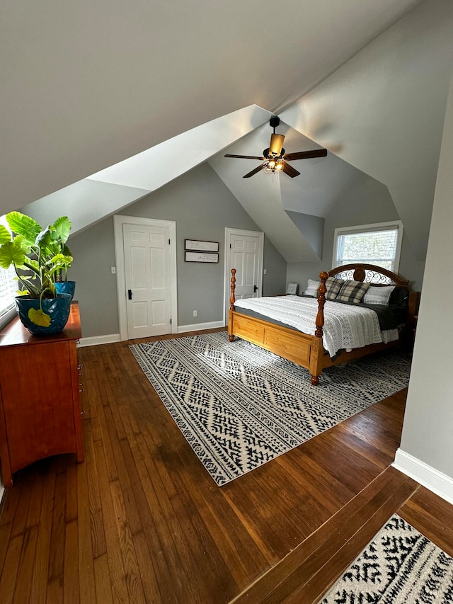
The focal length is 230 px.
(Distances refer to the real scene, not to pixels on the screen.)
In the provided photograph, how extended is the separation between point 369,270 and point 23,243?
4776 mm

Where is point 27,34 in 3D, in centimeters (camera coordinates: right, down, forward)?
(-57, -77, 67)

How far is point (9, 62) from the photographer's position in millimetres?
701

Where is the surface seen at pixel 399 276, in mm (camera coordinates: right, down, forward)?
(2893, -426, 3904)

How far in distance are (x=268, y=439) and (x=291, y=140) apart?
3648 millimetres

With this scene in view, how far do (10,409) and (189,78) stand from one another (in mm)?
2037

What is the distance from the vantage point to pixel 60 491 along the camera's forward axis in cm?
134

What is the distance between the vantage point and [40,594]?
90cm

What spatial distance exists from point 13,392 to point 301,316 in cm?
258

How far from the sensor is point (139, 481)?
141 cm

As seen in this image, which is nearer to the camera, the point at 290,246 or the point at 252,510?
the point at 252,510

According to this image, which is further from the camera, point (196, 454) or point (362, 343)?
point (362, 343)

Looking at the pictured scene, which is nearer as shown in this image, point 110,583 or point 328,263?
point 110,583

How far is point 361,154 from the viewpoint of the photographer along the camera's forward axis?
272cm

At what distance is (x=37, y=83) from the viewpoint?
2.64 feet

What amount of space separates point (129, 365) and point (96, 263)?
1.69 metres

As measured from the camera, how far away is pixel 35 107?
0.88m

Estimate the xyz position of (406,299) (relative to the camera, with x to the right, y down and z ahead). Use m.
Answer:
(2.86, -0.03, 3.71)

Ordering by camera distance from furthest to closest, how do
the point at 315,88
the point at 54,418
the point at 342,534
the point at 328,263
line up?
the point at 328,263 > the point at 315,88 > the point at 54,418 > the point at 342,534

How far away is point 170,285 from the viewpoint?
4270mm

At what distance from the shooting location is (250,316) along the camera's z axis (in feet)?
11.3

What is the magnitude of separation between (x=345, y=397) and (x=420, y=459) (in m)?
0.91

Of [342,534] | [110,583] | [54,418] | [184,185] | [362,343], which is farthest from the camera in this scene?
[184,185]
